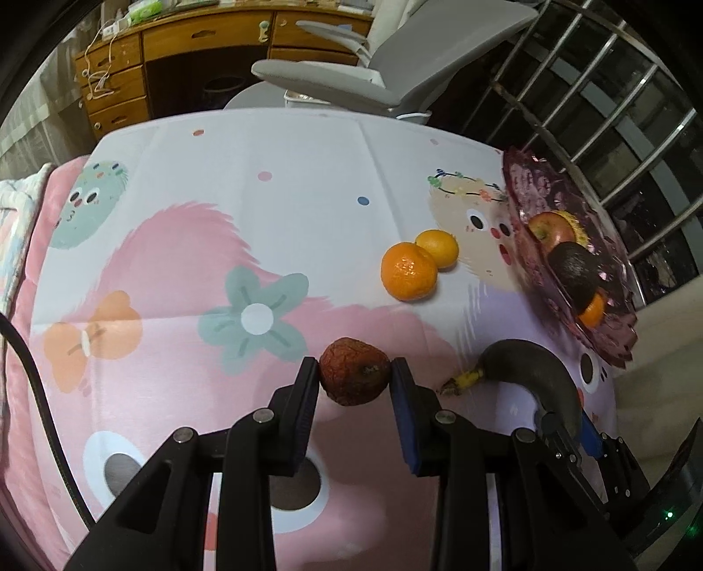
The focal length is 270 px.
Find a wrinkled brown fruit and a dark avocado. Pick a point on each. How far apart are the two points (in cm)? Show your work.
Wrinkled brown fruit: pixel (355, 369), depth ≈ 10.5 cm
Dark avocado: pixel (574, 266), depth ≈ 16.0 cm
Gap across the image ≈ 18.5 cm
Depth gap = 16.0 − 10.5 = 5.5 cm
Straight-line distance = √(gap across the image² + depth gap²) = √(18.5² + 5.5²) = 19.3 cm
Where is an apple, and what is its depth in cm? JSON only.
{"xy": [550, 229], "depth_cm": 20.6}
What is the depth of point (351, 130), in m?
0.270
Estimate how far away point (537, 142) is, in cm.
43.9
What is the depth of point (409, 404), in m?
0.081
